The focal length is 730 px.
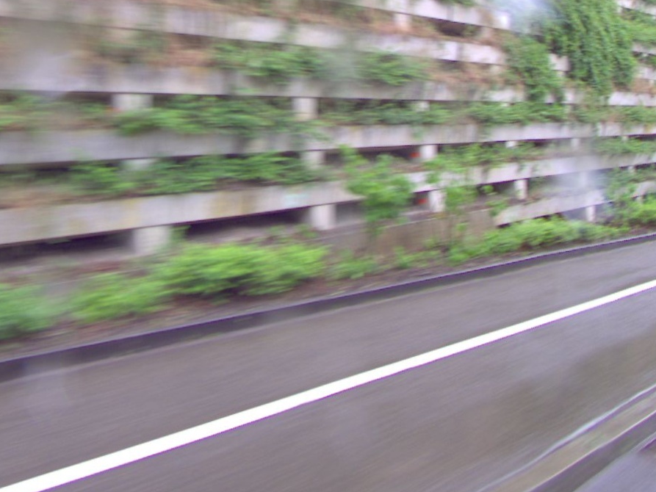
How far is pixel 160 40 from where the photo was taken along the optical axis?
6.91 metres

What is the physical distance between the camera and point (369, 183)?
7288mm

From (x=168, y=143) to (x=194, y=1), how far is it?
4.77 feet

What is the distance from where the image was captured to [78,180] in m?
6.10

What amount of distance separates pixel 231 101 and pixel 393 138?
8.99 feet

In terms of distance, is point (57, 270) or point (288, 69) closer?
point (57, 270)

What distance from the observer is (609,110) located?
14.6m

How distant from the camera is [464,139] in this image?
1093 centimetres

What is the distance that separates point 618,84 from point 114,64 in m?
11.7

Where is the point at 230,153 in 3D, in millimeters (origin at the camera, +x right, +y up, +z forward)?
(-1026, 926, 7514)

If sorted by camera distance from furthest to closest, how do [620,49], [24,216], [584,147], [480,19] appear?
[620,49], [584,147], [480,19], [24,216]

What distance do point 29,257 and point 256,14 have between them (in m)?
3.60

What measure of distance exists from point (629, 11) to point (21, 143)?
15.5 m

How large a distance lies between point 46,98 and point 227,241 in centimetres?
217

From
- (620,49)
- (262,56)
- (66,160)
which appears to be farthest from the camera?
(620,49)

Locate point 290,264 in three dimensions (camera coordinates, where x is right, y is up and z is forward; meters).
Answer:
(-0.34, -0.16, 6.51)

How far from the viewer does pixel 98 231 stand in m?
6.27

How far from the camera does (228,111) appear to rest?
7.23 metres

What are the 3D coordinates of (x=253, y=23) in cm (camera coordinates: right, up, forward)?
(-81, 232, 768)

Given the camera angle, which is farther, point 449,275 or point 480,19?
point 480,19

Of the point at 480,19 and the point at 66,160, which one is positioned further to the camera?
the point at 480,19

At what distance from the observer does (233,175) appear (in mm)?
7290

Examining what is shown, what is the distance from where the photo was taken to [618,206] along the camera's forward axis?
41.4 feet
